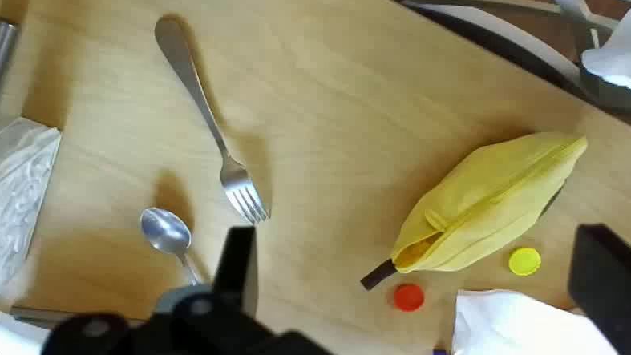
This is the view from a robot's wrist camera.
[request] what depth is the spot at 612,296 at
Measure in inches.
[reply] 5.5 inches
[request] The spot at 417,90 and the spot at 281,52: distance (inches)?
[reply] 5.1 inches
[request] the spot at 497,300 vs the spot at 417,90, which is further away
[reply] The spot at 497,300
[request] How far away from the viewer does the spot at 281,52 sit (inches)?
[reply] 20.5 inches
